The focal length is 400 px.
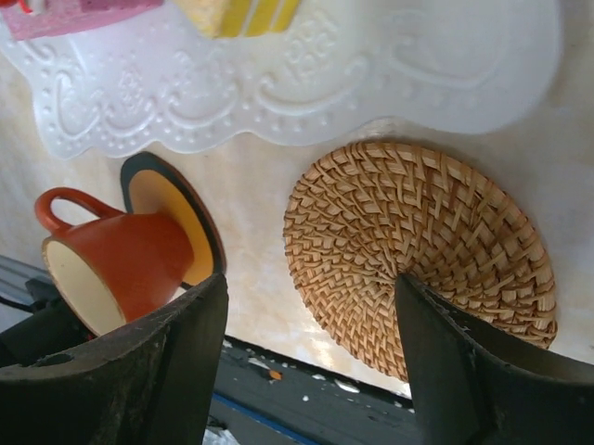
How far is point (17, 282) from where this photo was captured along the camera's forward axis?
1.692 feet

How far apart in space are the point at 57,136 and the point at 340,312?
0.18m

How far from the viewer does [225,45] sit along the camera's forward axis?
0.15 m

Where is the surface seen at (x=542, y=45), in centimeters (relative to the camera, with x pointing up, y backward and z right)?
(3.8, -8.2, 5.3)

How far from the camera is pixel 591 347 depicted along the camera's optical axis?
0.12 meters

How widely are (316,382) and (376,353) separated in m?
0.06

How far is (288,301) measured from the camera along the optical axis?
205 millimetres

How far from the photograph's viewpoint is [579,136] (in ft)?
0.32

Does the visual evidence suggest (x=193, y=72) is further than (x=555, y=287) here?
Yes

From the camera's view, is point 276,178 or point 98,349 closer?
point 98,349

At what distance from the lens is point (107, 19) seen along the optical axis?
0.16 metres

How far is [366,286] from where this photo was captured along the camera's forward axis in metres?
0.16

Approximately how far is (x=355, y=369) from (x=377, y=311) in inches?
2.02

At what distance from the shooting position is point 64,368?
2.65 inches

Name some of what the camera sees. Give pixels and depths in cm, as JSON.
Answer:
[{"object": "orange mug", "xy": [115, 263], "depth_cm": 18.8}, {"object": "woven coaster", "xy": [412, 232], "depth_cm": 13.4}, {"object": "stand", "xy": [301, 83], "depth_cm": 12.7}, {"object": "dark coaster", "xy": [173, 208], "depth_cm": 22.4}]

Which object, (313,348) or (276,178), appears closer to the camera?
(276,178)

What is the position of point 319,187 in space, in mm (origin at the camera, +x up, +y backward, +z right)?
(13, -153, 9)

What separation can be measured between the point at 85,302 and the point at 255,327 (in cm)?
9.0
